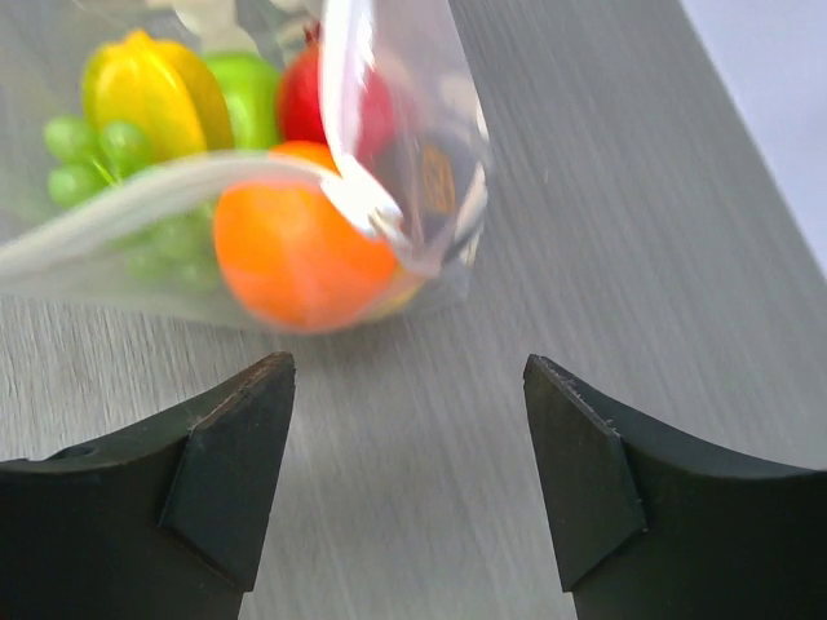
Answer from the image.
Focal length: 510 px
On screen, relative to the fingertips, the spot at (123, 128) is higher.
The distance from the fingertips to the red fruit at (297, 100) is 6 inches.
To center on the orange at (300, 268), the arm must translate left.
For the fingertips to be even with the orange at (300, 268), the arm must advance 2 inches.
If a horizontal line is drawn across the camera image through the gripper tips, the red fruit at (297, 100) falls above it.
